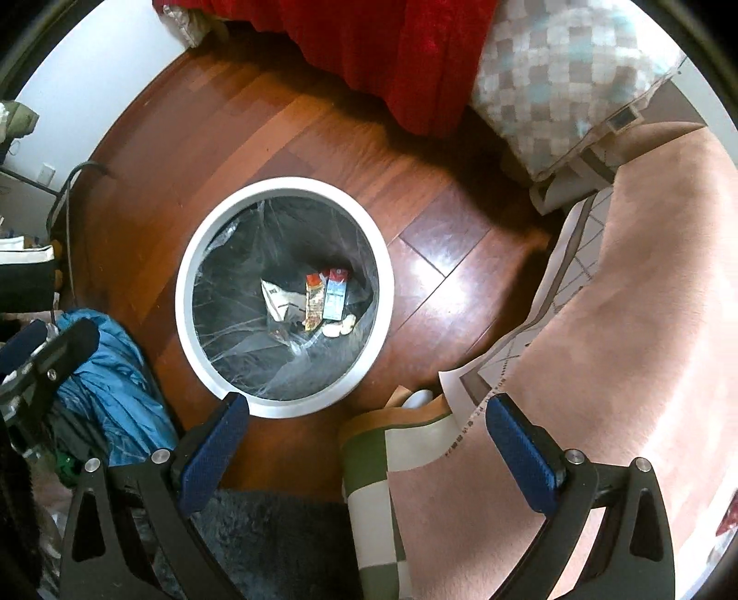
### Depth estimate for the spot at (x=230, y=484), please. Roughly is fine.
21 in

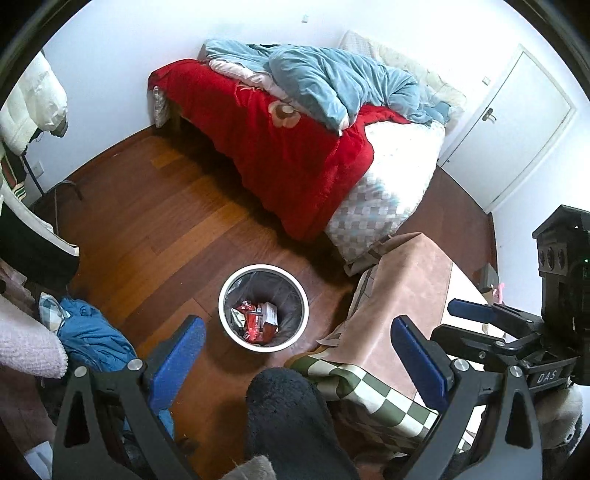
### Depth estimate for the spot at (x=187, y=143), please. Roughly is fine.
47 in

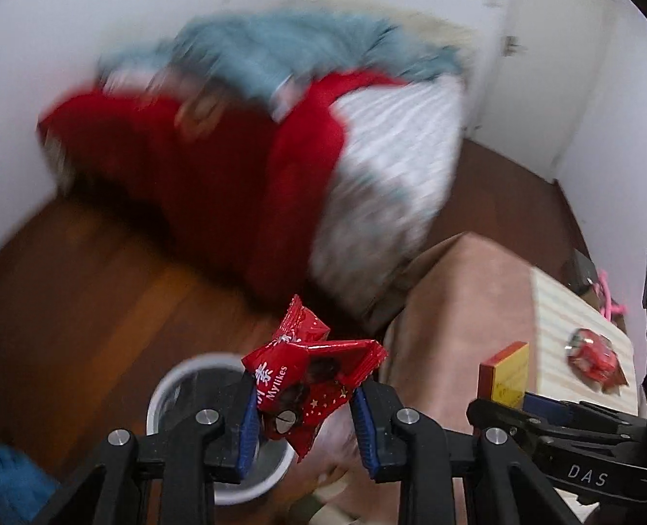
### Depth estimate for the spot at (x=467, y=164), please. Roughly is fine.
71 in

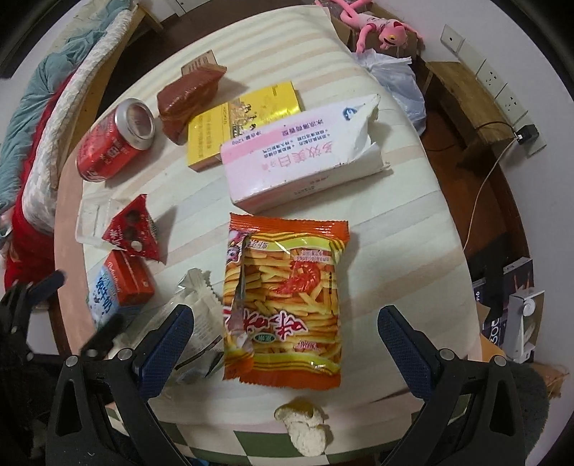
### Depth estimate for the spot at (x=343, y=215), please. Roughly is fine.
6 in

